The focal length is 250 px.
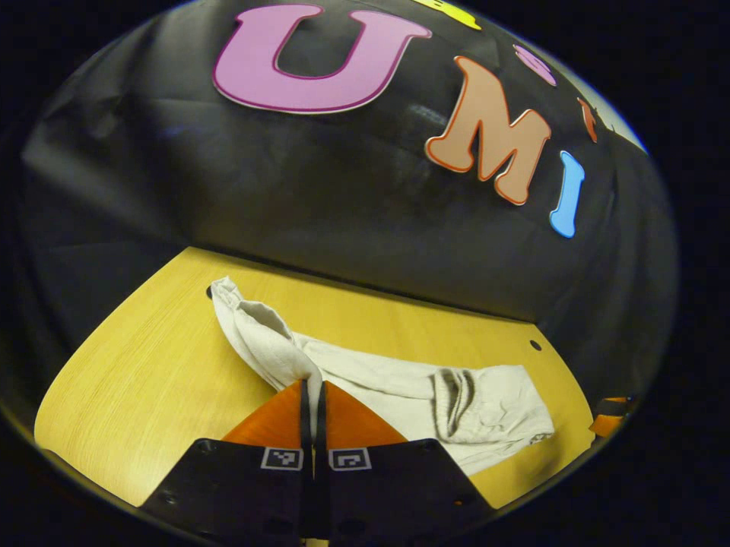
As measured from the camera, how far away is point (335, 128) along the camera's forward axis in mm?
295

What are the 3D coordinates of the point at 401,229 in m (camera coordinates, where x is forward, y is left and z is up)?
(0.430, -0.068, 0.089)

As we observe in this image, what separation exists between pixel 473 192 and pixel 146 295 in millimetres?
601

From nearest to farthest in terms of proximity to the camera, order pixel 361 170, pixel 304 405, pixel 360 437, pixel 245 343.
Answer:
pixel 360 437
pixel 304 405
pixel 245 343
pixel 361 170

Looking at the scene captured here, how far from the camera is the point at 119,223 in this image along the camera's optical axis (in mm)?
265

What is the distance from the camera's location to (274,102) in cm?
24.4

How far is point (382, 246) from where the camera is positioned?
1.464 feet

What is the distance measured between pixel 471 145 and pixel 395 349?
1.371 ft

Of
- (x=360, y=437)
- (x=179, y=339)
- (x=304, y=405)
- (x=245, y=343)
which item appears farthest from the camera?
(x=179, y=339)

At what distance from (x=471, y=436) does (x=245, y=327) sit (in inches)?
12.29

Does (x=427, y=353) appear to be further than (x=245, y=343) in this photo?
Yes

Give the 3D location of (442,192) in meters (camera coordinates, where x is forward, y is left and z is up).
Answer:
(0.397, -0.144, 0.160)

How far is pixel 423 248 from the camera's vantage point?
46.3cm

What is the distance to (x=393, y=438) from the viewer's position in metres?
0.079

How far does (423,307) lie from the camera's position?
1.765ft

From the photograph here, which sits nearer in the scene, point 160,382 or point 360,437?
point 360,437

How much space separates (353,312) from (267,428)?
36.0cm

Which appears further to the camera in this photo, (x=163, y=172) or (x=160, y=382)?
(x=163, y=172)

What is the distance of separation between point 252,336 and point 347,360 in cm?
18.4

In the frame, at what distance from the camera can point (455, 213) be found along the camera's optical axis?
42.7cm

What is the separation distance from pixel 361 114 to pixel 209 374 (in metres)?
0.443

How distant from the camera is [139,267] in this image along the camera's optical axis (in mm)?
333

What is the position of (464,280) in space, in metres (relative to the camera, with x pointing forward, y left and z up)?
(0.534, -0.234, -0.017)
